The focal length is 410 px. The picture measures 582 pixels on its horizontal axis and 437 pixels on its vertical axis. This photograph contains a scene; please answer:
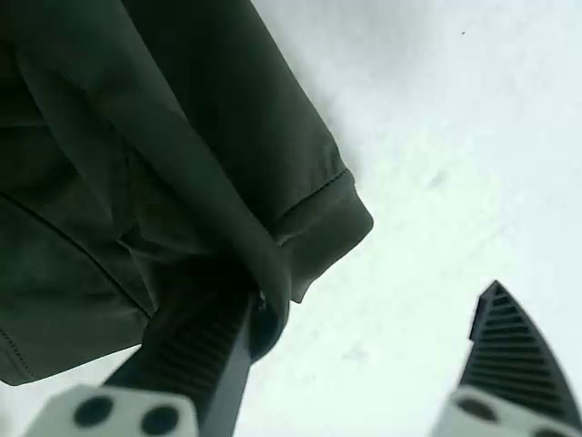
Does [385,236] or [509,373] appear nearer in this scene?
[509,373]

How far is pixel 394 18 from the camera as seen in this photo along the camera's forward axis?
0.156 m

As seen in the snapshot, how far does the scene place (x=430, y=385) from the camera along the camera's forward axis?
0.744ft

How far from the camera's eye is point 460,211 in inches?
7.38

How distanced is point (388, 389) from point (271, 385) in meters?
0.065

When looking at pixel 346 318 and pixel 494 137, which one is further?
pixel 346 318

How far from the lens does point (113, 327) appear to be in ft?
0.644

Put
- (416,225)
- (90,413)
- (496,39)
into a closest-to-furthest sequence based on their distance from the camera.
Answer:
(90,413)
(496,39)
(416,225)

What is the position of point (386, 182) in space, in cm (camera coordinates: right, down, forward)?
(3.8, -1.6, 18.1)

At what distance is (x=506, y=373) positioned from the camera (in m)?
0.084

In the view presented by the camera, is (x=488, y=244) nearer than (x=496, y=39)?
No

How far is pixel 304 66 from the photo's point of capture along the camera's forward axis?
0.162 meters

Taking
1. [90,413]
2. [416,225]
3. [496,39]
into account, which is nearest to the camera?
[90,413]

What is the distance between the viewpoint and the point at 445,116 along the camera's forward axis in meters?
0.171

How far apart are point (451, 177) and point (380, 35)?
0.220 ft

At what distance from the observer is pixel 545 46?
0.162 meters

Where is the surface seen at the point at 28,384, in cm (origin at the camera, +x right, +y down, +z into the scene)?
(-14.5, 8.8, 21.8)

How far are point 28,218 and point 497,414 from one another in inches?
7.05

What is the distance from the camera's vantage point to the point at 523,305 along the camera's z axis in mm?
209

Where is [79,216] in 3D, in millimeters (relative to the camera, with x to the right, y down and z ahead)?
(-92, -1, 171)

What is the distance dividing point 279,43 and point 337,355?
154mm

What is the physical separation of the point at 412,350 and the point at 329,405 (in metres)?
0.057

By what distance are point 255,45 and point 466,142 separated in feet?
0.316
